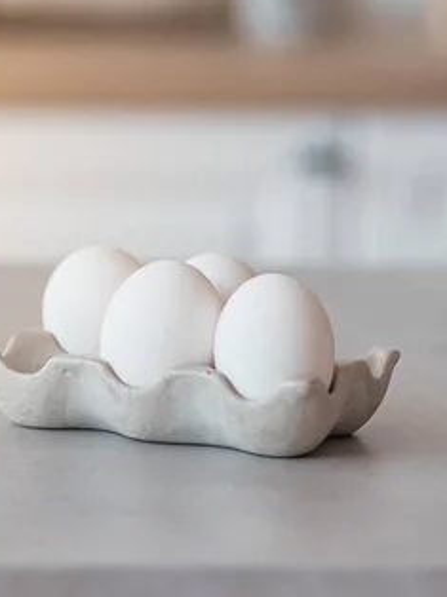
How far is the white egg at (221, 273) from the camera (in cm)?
124.5
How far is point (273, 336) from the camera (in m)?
1.154
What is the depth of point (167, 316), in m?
1.175
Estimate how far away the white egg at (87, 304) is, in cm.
123.8
